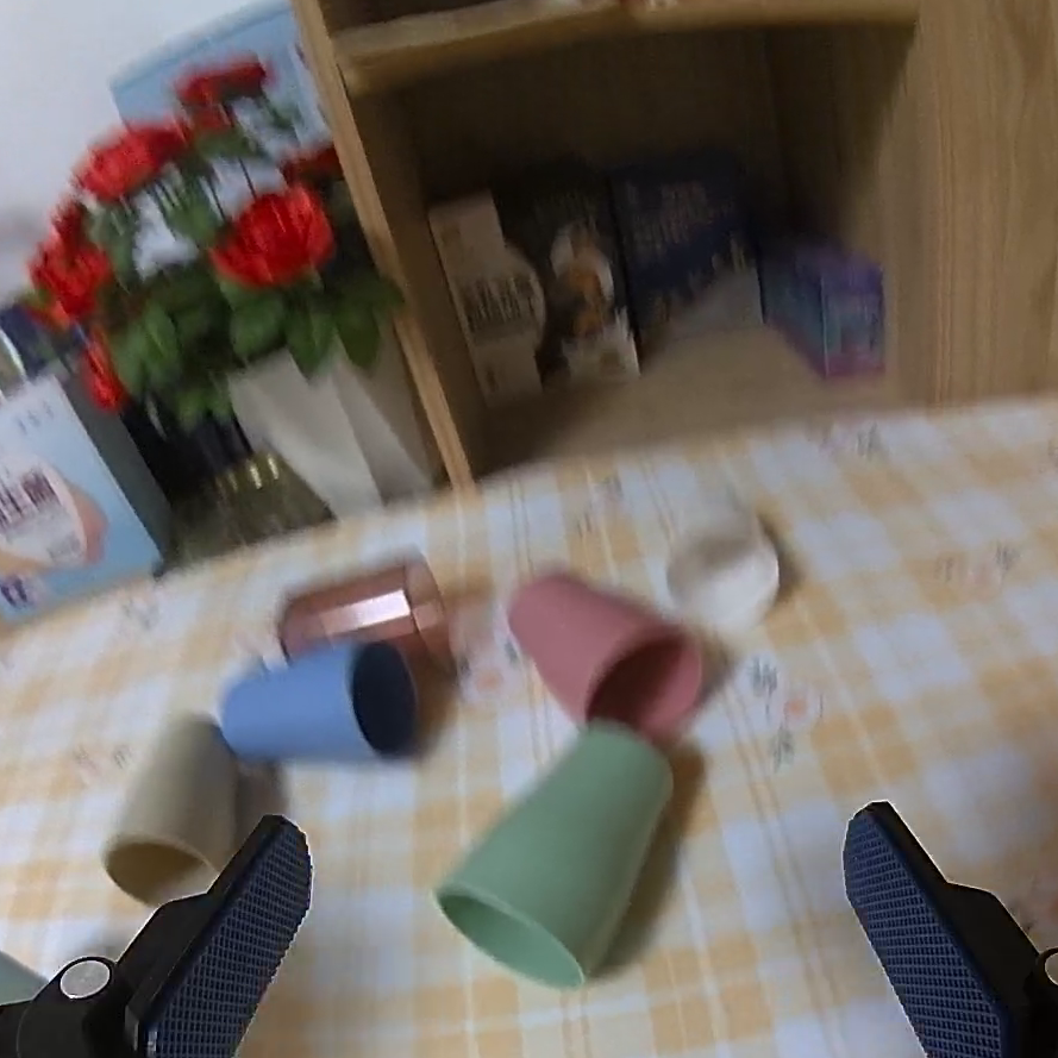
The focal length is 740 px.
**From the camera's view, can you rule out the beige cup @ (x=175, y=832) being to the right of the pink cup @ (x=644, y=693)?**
yes

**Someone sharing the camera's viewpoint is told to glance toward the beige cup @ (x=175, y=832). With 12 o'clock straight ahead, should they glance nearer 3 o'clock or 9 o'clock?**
9 o'clock

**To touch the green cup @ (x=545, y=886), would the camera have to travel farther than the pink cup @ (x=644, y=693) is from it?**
no

